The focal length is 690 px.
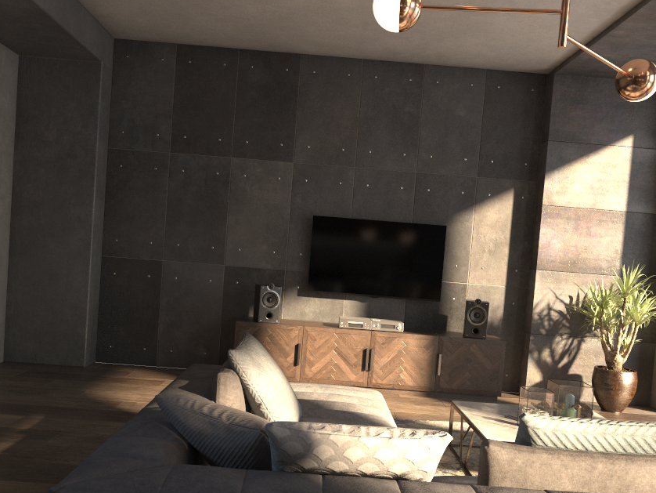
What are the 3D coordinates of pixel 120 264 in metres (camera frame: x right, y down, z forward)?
(-1.97, 0.17, 6.58)

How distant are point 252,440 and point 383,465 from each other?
1.28 feet

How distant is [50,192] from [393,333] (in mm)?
3332

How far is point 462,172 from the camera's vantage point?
21.8 feet

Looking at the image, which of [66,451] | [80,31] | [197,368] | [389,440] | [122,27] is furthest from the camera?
[122,27]

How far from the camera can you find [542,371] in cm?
644

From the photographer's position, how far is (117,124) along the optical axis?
659cm

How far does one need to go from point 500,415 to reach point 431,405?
168cm

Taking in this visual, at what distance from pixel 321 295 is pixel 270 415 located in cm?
367

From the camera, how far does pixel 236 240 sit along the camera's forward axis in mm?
6602

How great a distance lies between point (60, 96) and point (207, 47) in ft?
4.62

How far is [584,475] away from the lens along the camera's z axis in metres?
1.96

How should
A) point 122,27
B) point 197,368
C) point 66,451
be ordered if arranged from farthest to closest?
point 122,27, point 66,451, point 197,368

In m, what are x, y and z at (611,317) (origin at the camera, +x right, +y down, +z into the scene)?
(2.50, 0.63, 6.05)

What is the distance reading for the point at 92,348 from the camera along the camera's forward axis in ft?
21.2

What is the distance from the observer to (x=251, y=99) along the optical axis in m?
6.62

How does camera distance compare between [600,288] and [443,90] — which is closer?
[600,288]

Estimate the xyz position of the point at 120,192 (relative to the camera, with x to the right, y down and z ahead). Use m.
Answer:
(-1.96, -0.51, 6.59)

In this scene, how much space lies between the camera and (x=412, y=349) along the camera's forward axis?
6.09 m

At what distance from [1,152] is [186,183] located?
5.25 feet

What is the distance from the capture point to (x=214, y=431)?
210 cm

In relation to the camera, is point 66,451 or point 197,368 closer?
point 197,368

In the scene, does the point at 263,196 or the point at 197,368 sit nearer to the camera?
the point at 197,368
